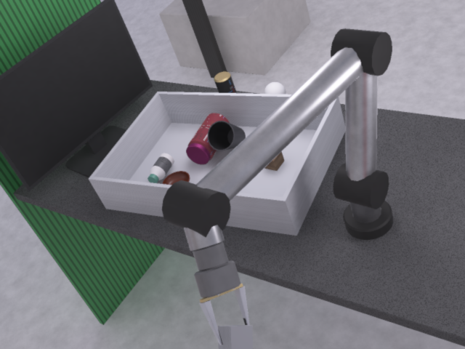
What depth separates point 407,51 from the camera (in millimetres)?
3233

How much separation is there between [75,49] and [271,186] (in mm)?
719

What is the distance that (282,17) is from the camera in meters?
3.492

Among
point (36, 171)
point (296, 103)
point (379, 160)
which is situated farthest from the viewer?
point (36, 171)

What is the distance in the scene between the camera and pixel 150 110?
6.385 ft

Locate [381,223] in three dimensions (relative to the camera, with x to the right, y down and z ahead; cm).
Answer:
(33.9, 11.1, 143.1)

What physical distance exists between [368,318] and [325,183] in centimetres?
72.3

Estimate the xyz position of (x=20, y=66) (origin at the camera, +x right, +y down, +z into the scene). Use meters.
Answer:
(-0.587, -0.299, 1.750)

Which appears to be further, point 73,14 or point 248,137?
point 73,14

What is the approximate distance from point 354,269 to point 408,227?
0.543 ft

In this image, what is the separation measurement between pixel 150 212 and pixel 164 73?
219.8cm

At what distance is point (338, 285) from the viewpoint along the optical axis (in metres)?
1.383

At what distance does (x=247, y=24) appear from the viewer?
3268 mm

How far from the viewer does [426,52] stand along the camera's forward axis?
318.0 centimetres

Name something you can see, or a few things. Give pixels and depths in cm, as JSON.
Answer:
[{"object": "cup", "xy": [224, 135], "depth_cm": 184.8}, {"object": "monitor", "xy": [70, 97], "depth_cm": 189.6}]

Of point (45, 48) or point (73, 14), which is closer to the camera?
point (45, 48)

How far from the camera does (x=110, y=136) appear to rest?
6.843 ft

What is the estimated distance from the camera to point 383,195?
1.409 meters
